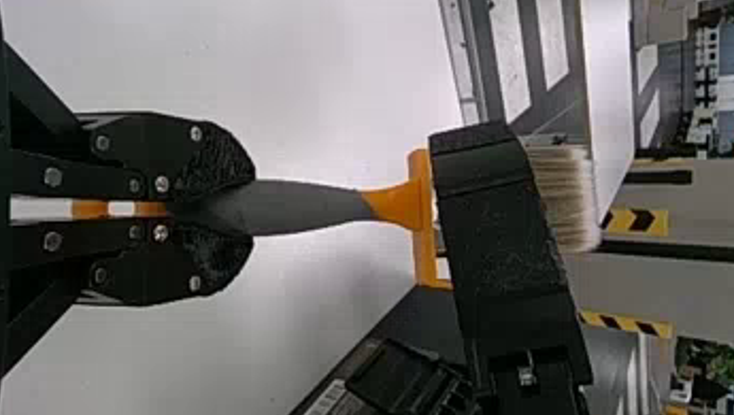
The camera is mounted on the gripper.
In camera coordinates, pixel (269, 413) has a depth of 36.4 cm.
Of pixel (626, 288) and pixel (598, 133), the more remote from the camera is pixel (626, 288).
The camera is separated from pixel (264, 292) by 35.9 cm.
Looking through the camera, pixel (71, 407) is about 26.1 cm away.
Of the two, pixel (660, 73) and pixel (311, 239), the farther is pixel (660, 73).
